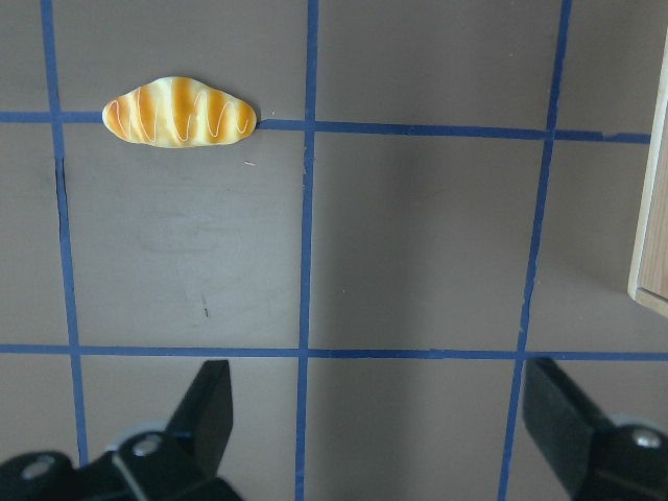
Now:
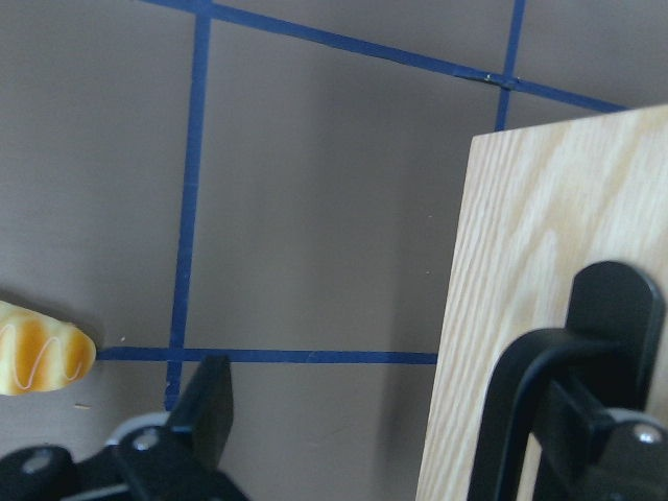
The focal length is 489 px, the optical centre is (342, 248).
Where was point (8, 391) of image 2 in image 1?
[205, 138]
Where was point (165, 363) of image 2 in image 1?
[303, 132]
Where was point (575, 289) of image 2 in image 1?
out of view
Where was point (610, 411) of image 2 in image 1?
on the gripper
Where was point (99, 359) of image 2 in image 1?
[258, 128]
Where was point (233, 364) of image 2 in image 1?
[351, 135]
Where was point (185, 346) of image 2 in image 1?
[316, 119]
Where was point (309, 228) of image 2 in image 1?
[405, 20]
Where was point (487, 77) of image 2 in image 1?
out of view
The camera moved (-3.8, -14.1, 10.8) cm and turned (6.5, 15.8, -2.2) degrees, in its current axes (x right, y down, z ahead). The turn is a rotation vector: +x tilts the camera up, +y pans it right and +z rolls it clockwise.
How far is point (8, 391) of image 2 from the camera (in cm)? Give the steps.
Match in image 1: (205, 138)
Lens distortion: small
Without the rotation = (205, 138) rotated by (-6.5, -15.8, 2.2) degrees = (52, 177)
Disparity in y = 177 - 391 = -214 px
Pixels from centre = 177 - 248 = -71 px
Depth = (focal length × move down - pixels from centre × move ahead) / disparity = (489 × (-14.1) - (-71) × 10.8) / (-214) = (-6894.9 - (-766.8)) / (-214) = -6128.1 / (-214) = 28.6 cm
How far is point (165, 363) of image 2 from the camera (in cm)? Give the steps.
Match in image 1: (303, 132)
Lens distortion: small
Without the rotation = (303, 132) rotated by (-6.5, -15.8, 2.2) degrees = (167, 180)
Disparity in y = 180 - 363 = -183 px
Pixels from centre = 180 - 248 = -68 px
Depth = (focal length × move down - pixels from centre × move ahead) / disparity = (489 × (-14.1) - (-68) × 10.8) / (-183) = (-6894.9 - (-734.4)) / (-183) = -6160.5 / (-183) = 33.7 cm
